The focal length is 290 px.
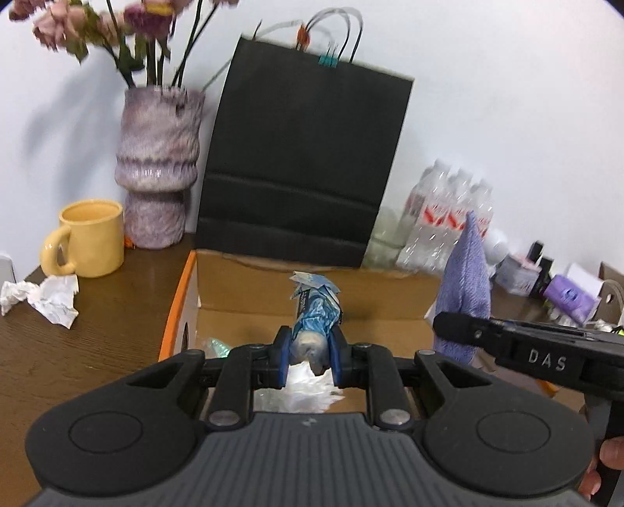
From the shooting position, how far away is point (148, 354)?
234mm

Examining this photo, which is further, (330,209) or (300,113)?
(330,209)

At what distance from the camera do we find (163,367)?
3.11 inches

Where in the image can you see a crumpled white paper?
(45, 296)

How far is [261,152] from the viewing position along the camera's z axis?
1.210 ft

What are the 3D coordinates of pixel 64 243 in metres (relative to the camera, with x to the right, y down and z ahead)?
(-0.303, -0.023, 0.263)

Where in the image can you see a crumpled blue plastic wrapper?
(318, 308)

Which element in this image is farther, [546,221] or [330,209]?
[546,221]

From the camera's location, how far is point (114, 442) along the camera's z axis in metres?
0.042

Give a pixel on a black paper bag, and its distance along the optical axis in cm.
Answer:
(304,164), 38.4 cm

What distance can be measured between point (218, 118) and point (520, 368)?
39.8 centimetres

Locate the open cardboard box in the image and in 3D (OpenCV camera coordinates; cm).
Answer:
(242, 289), at (-7.5, 3.0, 31.3)

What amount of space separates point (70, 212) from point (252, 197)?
269 mm

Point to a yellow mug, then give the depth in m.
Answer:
(92, 238), 0.282 m

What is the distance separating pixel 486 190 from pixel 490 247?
0.414 ft

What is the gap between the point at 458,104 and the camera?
46.7 centimetres

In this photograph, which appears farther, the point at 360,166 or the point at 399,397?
the point at 360,166

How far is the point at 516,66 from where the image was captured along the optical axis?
0.426 metres

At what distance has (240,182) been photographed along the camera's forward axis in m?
0.380

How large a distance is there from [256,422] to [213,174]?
36.6 cm

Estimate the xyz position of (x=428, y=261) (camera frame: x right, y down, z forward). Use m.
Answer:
(0.248, 0.000, 0.582)

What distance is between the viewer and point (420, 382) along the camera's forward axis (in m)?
0.086
